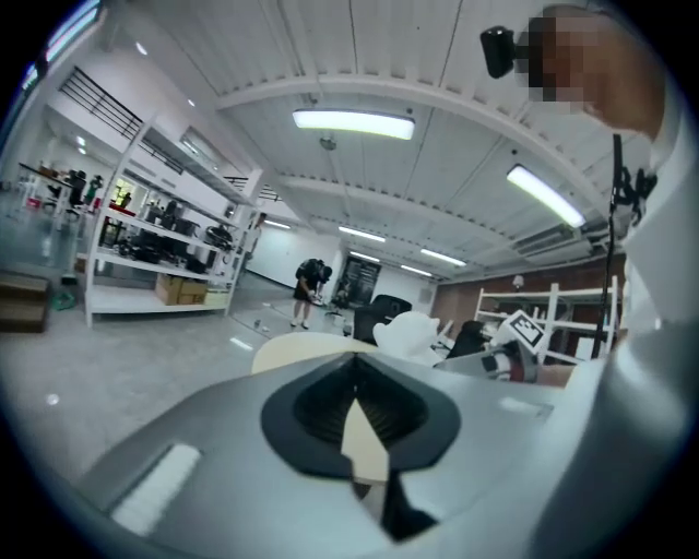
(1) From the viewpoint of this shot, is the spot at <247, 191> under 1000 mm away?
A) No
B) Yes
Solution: A)
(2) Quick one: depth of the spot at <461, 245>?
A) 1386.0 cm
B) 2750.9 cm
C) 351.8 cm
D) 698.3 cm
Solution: C)
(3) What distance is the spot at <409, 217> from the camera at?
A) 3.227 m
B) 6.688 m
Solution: A)
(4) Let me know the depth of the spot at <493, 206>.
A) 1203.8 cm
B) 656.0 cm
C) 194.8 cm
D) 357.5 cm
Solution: C)
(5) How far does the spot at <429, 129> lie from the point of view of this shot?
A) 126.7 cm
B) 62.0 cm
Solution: A)
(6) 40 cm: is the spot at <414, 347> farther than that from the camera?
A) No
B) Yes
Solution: A)
